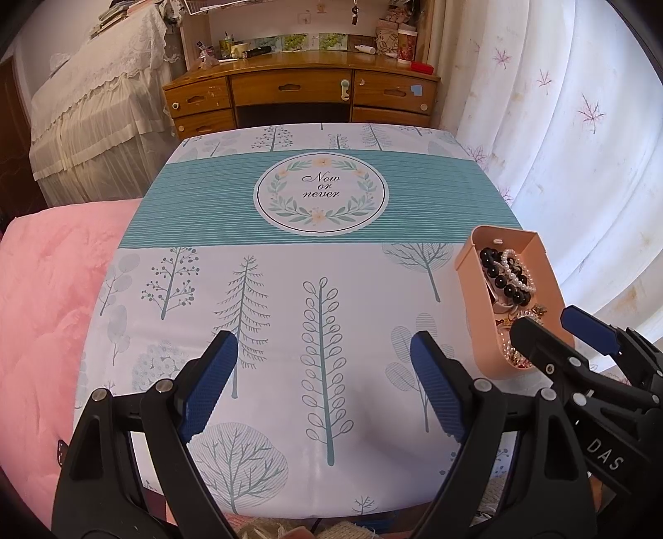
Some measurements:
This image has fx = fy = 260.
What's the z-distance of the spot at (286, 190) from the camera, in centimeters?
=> Close to 36.8 centimeters.
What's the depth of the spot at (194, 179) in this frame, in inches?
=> 15.7 inches from the camera.
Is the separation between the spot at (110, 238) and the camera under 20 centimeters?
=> No.
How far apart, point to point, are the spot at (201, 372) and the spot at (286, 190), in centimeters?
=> Just about 32.5 centimeters.
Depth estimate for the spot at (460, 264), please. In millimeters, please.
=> I'd say 275 millimeters.
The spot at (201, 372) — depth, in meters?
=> Somewhere near 0.078 meters.
